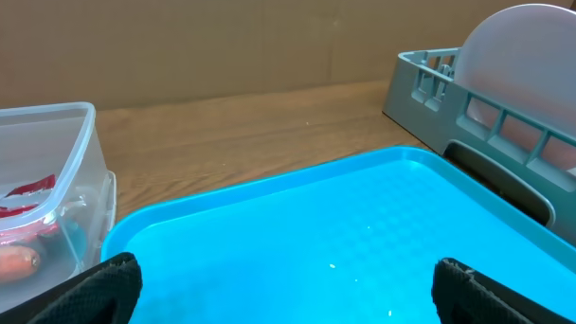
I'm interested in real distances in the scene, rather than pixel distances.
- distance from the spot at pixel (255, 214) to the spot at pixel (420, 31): 58.2 cm.
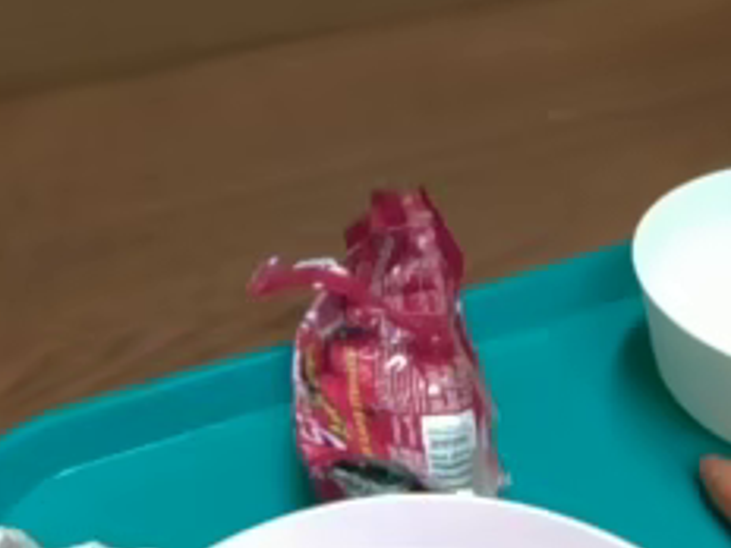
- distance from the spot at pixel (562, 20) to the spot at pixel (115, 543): 42.7 cm.
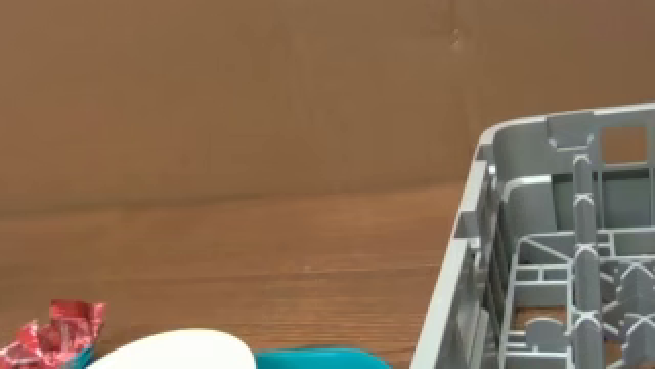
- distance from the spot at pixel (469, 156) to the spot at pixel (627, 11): 17.7 cm.
